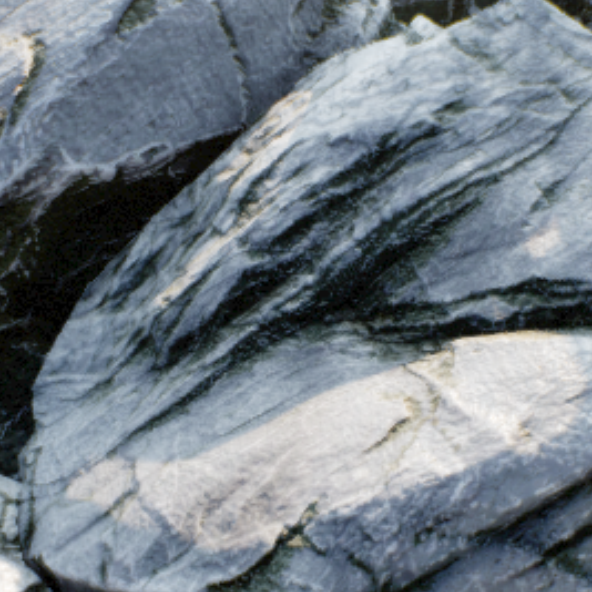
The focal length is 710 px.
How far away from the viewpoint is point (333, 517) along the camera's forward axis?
157 inches

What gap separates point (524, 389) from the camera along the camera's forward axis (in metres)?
4.16

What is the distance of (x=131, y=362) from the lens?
6.55m

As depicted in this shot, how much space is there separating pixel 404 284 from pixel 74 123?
3.87 metres

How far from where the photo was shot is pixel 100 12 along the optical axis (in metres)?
7.95

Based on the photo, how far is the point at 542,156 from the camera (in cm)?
572

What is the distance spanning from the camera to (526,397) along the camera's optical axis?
410cm

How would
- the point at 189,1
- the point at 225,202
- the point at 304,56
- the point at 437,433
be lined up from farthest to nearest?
the point at 304,56 → the point at 189,1 → the point at 225,202 → the point at 437,433

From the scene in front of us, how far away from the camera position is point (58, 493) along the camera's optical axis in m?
5.69

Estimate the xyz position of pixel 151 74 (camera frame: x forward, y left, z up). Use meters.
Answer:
(7.72, 1.55, 2.36)

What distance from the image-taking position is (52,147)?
7.08 meters

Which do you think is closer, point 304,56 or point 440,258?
point 440,258

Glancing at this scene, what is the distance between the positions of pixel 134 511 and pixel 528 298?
122 inches

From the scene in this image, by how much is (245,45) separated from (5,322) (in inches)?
162

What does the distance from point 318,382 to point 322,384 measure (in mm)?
54

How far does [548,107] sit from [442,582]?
4.04 meters

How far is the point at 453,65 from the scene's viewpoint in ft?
22.5

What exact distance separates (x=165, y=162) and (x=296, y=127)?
1.56 m

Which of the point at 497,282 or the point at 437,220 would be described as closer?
the point at 497,282

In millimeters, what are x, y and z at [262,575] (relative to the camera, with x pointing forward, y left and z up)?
(3910, 188, -1577)

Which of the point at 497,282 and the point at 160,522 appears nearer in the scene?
the point at 160,522

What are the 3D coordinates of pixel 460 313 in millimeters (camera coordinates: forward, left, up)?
(5107, -1176, -139)

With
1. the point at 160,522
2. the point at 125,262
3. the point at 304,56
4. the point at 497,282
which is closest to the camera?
the point at 160,522
